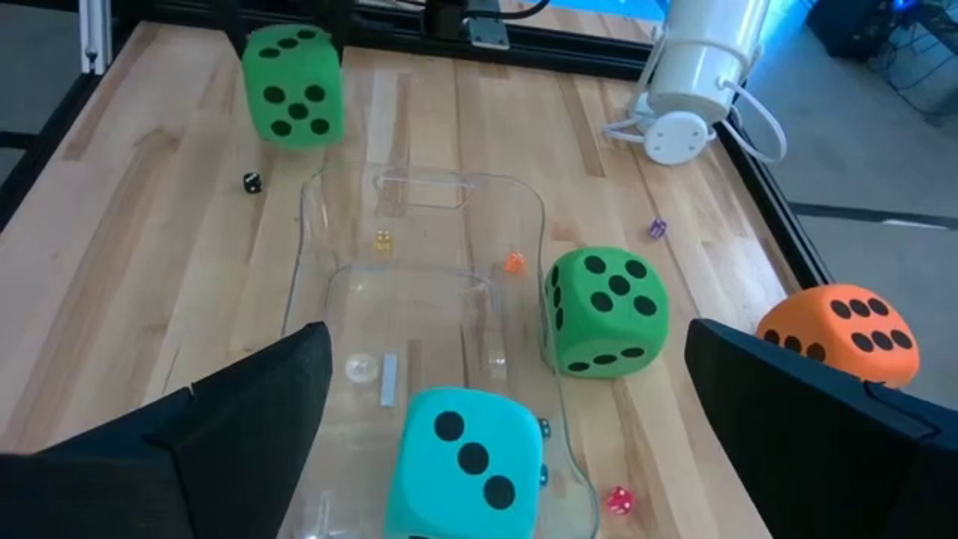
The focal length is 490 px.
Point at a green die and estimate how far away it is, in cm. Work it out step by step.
Position in the image: (606, 298)
Endpoints: (603, 247), (610, 377)
Span in the image = sqrt((610 - 603)^2 + (377 - 247)^2) = 130 px
Actual span: about 10.1 cm
Depth = focal length * actual span / span in the image = 490 * 10.1 / 130 = 38.1 cm
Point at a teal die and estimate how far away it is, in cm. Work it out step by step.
Position in the image: (467, 476)
Endpoints: (397, 460), (540, 476)
Span in the image = sqrt((540 - 397)^2 + (476 - 460)^2) = 144 px
Actual span: about 7.7 cm
Depth = focal length * actual span / span in the image = 490 * 7.7 / 144 = 26.2 cm
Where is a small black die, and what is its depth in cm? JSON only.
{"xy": [250, 178], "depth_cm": 44.0}
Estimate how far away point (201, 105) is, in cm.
50.3
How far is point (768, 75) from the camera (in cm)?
275.5
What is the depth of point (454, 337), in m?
0.396
